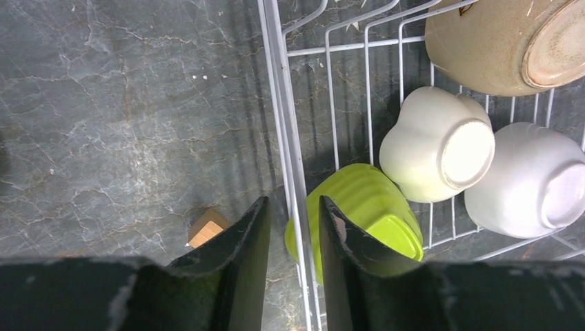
Side of the lime green bowl @ (366, 196) with respect to the end effector: left or right?
[a] right
[b] left
-> [a] right
How much more forward travel do the fingers need to be level with the lime green bowl @ (366, 196)?
[a] 3.7 cm
[b] 2.4 cm
-> [a] 3.7 cm
How much left-right adjustment before the fingers are lined up with the white bowl @ (525, 201)?
[a] left 18.9 cm
[b] right 18.9 cm
-> [b] right 18.9 cm
